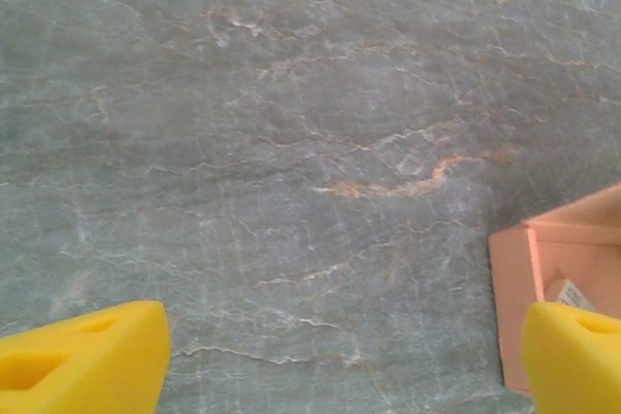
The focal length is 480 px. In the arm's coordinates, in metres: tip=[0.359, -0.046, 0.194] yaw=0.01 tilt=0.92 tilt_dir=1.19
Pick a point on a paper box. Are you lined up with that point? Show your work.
Paper box: pixel (514, 306)
Where the gripper would land if it went straight down: (190, 333)
Error right in the image ≈ 0.202 m
Error up in the image ≈ 0.016 m
Image right, in the arm's axes = (cos(yaw), sin(yaw)) = (cos(0.01), sin(0.01)) = (1.000, 0.010)
Image up, in the arm's axes = (-sin(yaw), cos(yaw)) = (-0.010, 1.000)
Move = error right × image right + error up × image up = 0.202 × (1.000, 0.010) + 0.016 × (-0.010, 1.000) = (0.202, 0.018) m
Goal = tip + move = (0.359, -0.046) + (0.202, 0.018) = (0.561, -0.028) m
Length of the move = √(0.202² + 0.018²) = 0.203 m
Lined up (within 0.02 m)? 0.203 ≥ 0.02, so no
